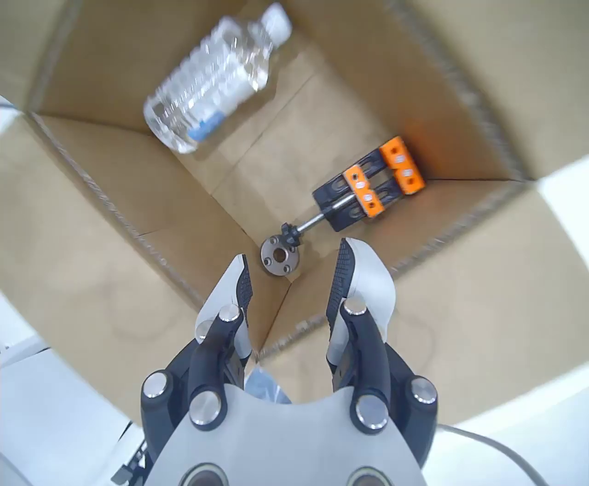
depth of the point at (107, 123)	0.24 m
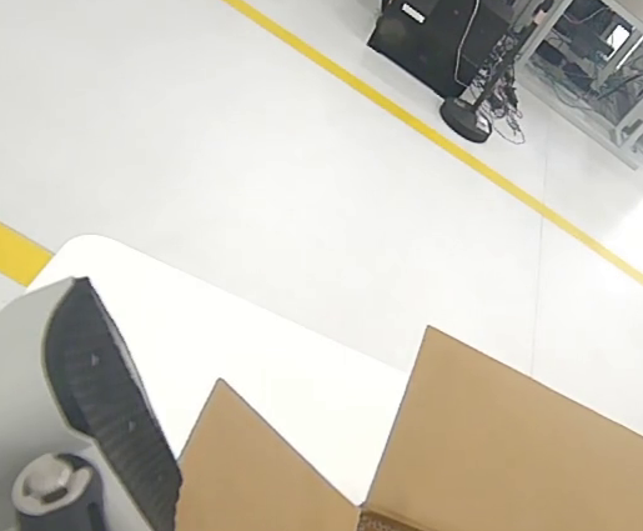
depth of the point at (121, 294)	0.57 m
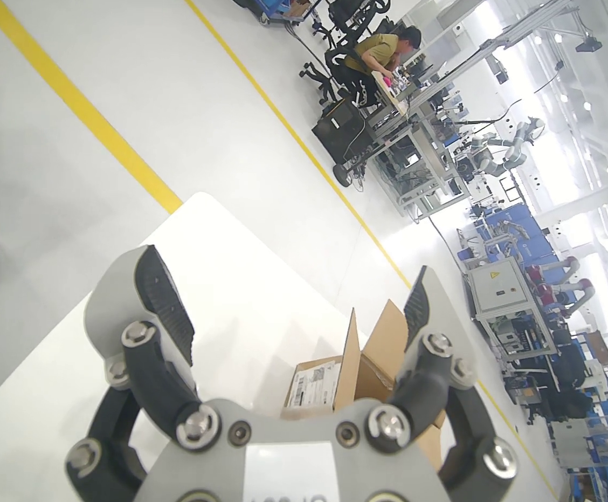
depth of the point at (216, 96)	1.77 m
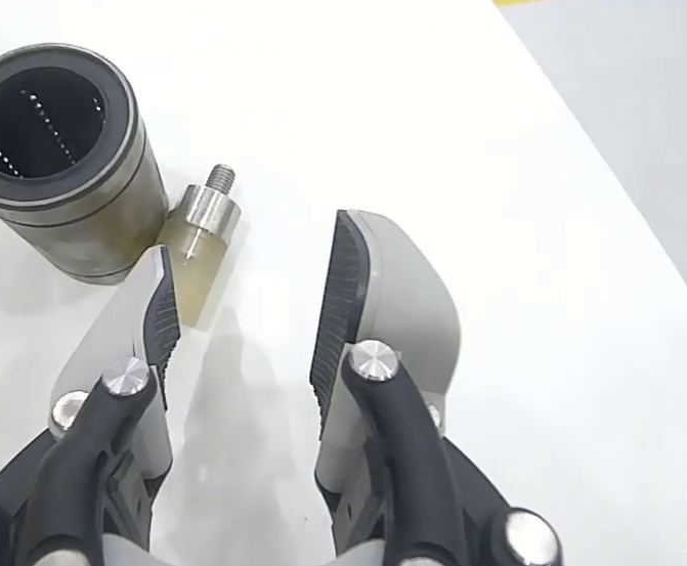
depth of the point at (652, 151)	1.07 m
